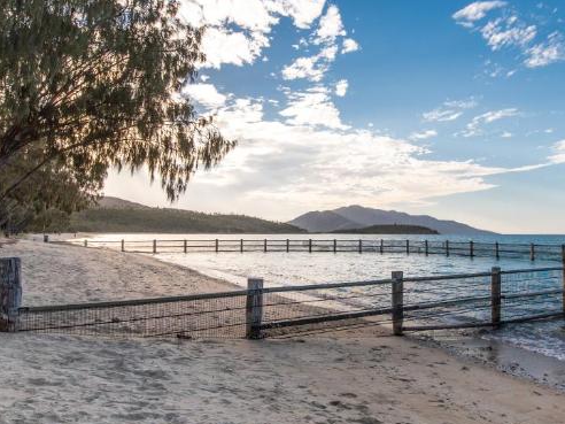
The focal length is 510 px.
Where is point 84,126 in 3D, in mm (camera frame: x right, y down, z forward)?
(-5466, -2490, 16050)

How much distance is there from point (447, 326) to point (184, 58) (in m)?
10.2

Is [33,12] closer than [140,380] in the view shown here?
No

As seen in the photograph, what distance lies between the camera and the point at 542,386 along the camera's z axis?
7.44m

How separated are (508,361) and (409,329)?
8.36 feet

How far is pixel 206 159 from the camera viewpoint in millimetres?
15529

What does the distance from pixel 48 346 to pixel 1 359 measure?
3.14 feet

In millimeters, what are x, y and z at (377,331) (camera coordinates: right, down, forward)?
(2217, 2686, 11388)

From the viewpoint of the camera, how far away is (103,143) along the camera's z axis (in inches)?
641

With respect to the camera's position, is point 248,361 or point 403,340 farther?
point 403,340

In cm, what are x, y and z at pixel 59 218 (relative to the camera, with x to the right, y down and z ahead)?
(-2597, 66, 6870)

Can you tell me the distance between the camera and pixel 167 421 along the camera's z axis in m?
5.23

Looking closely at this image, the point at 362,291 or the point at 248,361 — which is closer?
the point at 248,361

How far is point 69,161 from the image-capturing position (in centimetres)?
1834

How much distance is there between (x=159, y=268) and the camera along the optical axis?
84.2 ft

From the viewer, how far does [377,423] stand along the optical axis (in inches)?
215

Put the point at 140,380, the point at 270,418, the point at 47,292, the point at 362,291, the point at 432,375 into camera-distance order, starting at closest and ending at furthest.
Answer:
the point at 270,418 < the point at 140,380 < the point at 432,375 < the point at 47,292 < the point at 362,291

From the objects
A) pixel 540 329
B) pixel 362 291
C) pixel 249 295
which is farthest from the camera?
pixel 362 291

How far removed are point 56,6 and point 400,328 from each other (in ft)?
28.6

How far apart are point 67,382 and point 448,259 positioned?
39.6m

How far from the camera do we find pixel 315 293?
752 inches

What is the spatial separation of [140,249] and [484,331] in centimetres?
4132

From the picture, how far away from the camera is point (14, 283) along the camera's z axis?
29.9 feet
